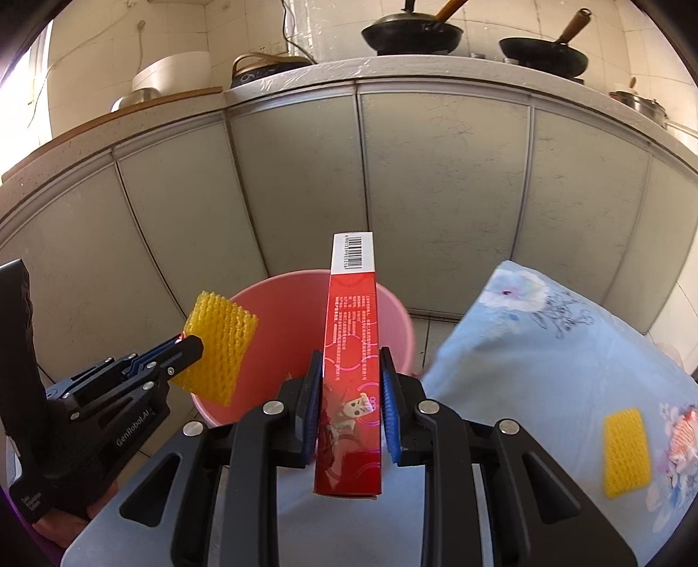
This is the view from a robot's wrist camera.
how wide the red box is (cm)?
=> 2.2 cm.
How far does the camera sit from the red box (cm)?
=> 7.7 cm.
